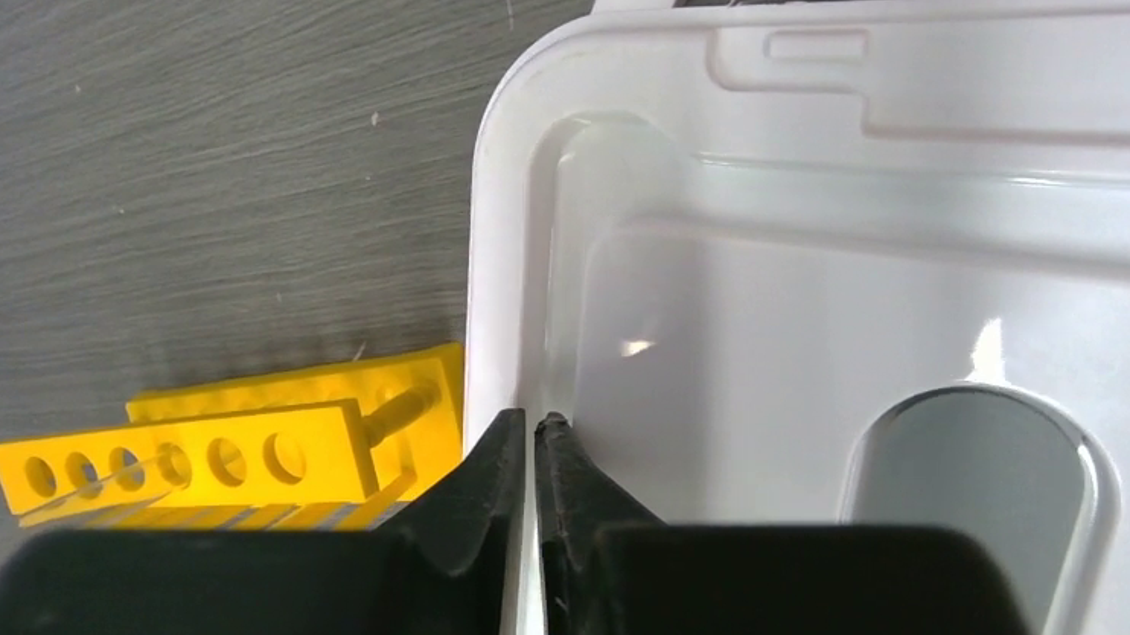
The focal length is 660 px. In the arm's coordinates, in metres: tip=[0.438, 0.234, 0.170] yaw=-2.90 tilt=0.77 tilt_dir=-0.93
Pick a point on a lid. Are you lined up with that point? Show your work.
Lid: pixel (832, 280)
Going straight down, the gripper lands at: (527, 426)
Offset right in the picture: about 0.061 m
Offset up in the picture: about 0.034 m
Picture right, in the arm's axes = (cos(yaw), sin(yaw)) = (cos(-2.90), sin(-2.90)) = (-0.971, -0.239)
Picture up, in the arm's axes = (-sin(yaw), cos(yaw)) = (0.239, -0.971)
Move = offset right * picture right + offset up * picture up = 0.061 * (-0.971, -0.239) + 0.034 * (0.239, -0.971) = (-0.051, -0.048) m
Target = tip + move = (0.438, 0.234) + (-0.051, -0.048) = (0.387, 0.186) m
Length of the move = sqrt((-0.051)^2 + (-0.048)^2) = 0.070 m
Lined up (within 0.02 m)? 0.070 >= 0.02, so no
